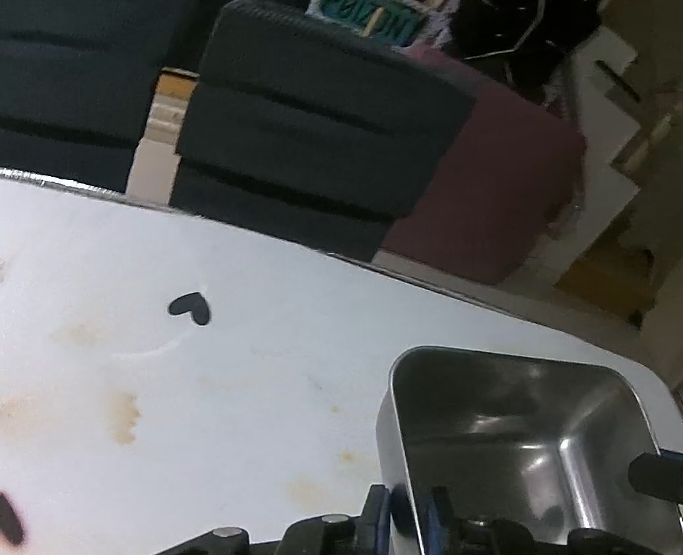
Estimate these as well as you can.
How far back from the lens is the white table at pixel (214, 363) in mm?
About 287 millimetres from the camera.
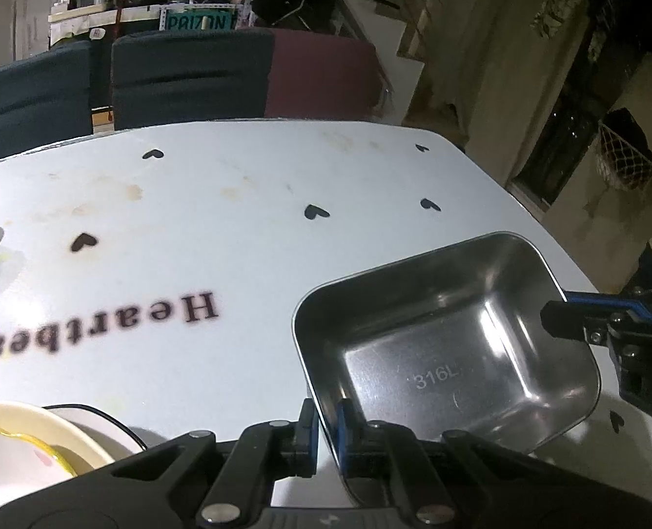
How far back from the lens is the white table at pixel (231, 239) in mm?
About 329 millimetres from the camera.
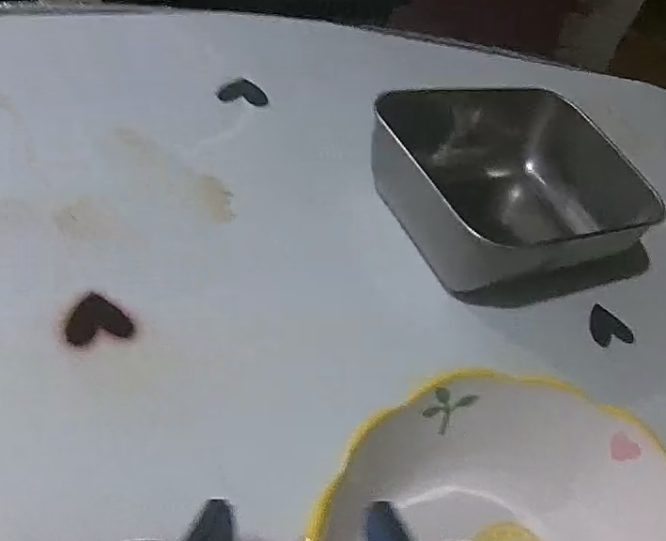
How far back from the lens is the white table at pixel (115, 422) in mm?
About 230 millimetres from the camera.
